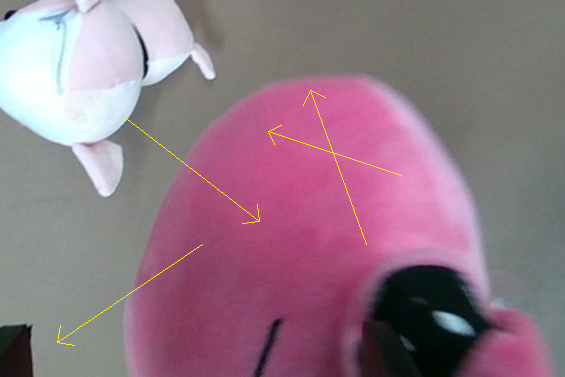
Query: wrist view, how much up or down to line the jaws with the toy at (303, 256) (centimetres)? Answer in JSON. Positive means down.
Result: {"down_cm": -2.4}
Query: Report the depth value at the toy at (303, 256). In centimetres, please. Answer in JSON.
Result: {"result_cm": 15.9}
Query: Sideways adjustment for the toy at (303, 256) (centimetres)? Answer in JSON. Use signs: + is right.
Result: {"right_cm": 3.0}
